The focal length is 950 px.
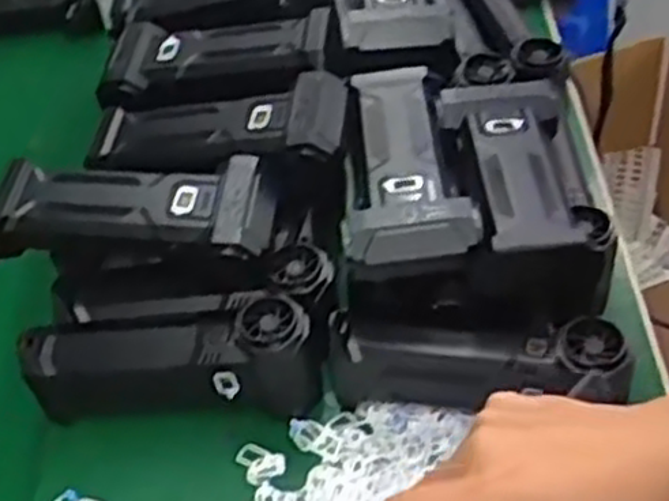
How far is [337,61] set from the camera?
1.948ft

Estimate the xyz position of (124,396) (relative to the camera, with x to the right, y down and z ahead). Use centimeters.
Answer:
(-11.5, 8.0, 52.2)

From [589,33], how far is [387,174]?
1.39m

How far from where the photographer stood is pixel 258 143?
0.54 m

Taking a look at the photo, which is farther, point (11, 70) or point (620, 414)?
point (11, 70)

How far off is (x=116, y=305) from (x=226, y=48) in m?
0.19

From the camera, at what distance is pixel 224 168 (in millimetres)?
537

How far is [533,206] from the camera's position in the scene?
49.2cm

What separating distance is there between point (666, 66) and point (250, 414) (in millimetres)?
880

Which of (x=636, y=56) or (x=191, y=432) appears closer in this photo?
(x=191, y=432)

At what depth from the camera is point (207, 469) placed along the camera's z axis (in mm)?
522

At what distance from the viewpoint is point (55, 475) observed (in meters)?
0.53

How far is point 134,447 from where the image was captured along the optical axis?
532 millimetres

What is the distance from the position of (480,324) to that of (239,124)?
0.18 meters

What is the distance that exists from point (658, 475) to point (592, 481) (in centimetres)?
2.8

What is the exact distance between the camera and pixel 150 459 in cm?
52.7

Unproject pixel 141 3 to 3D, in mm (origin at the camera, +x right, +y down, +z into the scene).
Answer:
(-136, -174, 669)

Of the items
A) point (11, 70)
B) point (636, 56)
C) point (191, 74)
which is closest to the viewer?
point (191, 74)

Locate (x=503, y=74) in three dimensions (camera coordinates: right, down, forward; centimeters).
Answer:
(11.1, -11.6, 62.2)

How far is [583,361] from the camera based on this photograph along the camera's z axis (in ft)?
1.53

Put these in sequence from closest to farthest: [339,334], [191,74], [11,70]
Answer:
[339,334]
[191,74]
[11,70]

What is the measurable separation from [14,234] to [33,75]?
39.7 cm
